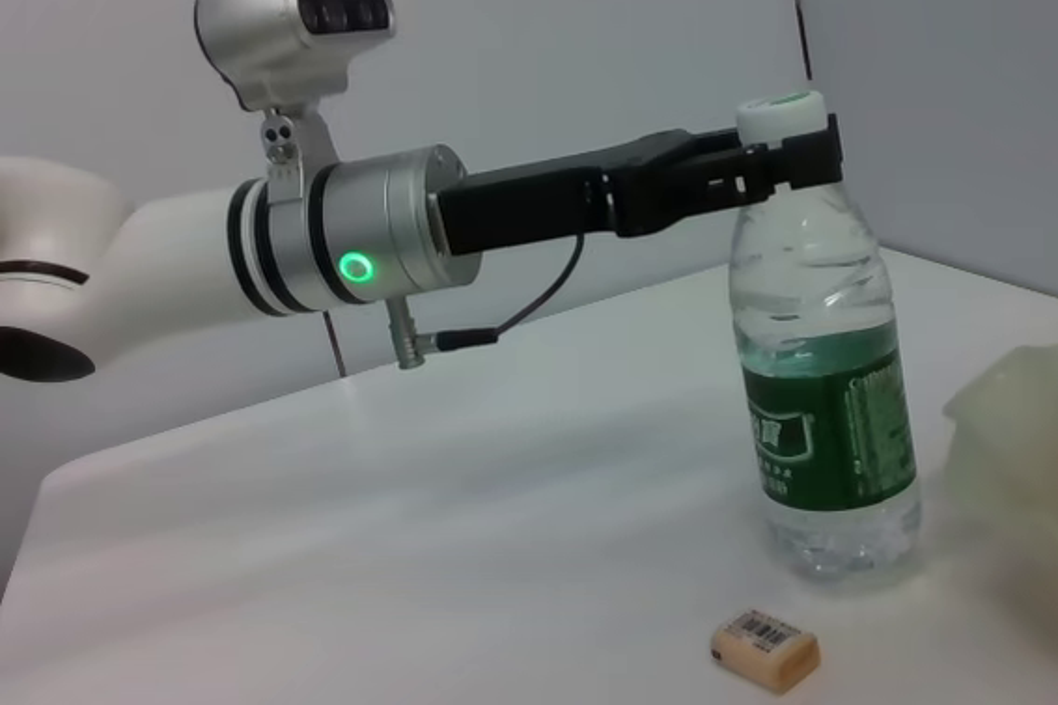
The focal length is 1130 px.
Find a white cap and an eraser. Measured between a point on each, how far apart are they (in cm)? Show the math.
White cap: at (780, 114), depth ≈ 38.8 cm
Eraser: at (765, 649), depth ≈ 38.0 cm
Offset in the image plane ≈ 18.1 cm
Depth offset = 38.8 − 38.0 = 0.8 cm
Total distance = √(offset in the image plane² + depth offset²) = √(18.1² + 0.8²) = 18.1 cm
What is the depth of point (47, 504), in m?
0.664
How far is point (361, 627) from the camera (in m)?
0.463
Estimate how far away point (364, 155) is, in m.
0.801
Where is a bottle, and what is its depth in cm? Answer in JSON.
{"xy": [821, 388], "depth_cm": 40.3}
